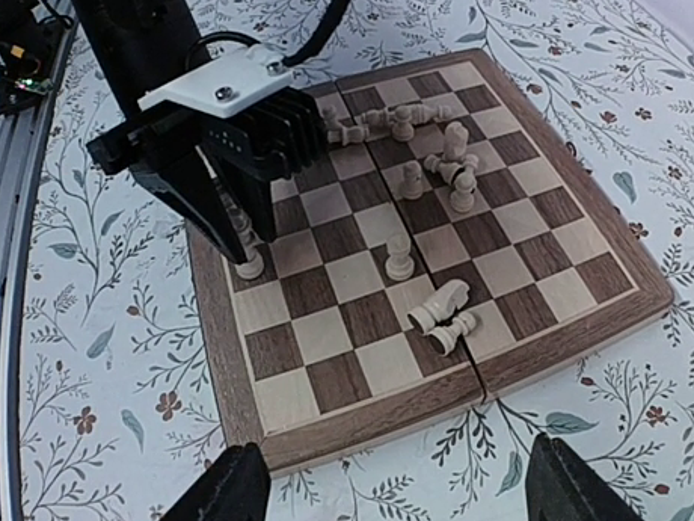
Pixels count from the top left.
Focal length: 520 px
Question: How far left or right of the fingertips is the board seen at (322, 370)? Answer in meters.
Answer: It's 0.037 m left.

Question: How far left or right of the fingertips is the pawn seen at (409, 189)? Answer in meters.
Answer: It's 0.015 m right.

